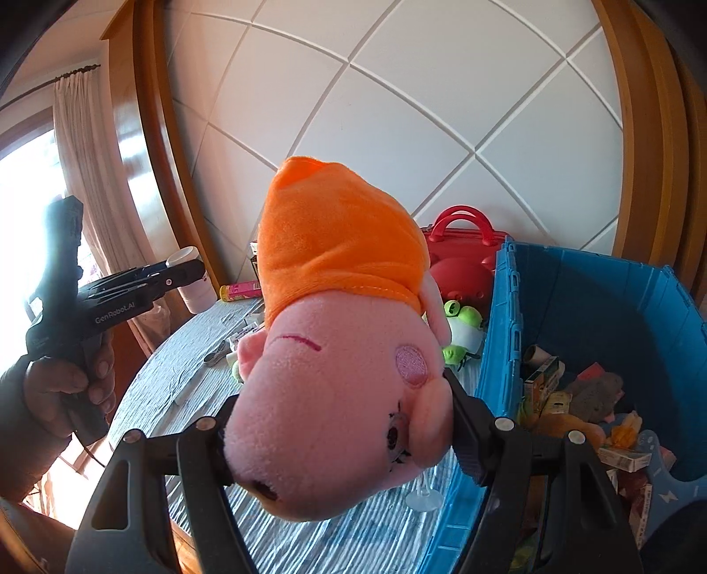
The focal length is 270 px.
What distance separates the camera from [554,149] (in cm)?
47.7

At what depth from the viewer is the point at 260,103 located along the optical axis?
2.255 ft

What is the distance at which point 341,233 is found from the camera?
118 millimetres

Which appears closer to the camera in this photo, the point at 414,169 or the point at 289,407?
the point at 289,407

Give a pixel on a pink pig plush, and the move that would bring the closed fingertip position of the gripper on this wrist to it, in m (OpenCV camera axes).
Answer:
(336,398), offset (-0.006, -0.007, -0.052)

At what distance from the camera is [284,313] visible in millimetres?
104

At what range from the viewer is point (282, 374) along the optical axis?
0.257ft

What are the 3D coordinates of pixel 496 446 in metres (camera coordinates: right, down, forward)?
(0.046, 0.047, 0.069)

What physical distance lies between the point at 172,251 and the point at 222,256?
10.04 inches

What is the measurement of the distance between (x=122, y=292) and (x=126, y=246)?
6.214 feet

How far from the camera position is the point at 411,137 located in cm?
62.4

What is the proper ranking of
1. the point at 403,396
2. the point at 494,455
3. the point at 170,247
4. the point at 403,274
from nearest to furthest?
the point at 494,455
the point at 403,396
the point at 403,274
the point at 170,247

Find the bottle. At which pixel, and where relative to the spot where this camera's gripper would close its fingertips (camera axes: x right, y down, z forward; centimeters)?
(195, 287), offset (-14.7, -4.8, 9.3)

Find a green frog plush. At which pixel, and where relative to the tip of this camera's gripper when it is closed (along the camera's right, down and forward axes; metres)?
(462, 326), offset (0.246, 0.025, 0.449)

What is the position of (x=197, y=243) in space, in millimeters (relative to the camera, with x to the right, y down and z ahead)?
(-670, -242, 1020)

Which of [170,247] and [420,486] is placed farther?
[170,247]

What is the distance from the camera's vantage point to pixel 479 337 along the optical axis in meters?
0.57

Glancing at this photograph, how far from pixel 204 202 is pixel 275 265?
3.853 feet

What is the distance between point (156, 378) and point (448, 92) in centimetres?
123.2

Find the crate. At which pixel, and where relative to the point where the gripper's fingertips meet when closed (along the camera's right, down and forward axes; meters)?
[504, 353], offset (0.152, 0.018, 0.112)

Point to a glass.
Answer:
(424, 497)

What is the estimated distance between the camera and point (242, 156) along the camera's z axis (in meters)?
0.83
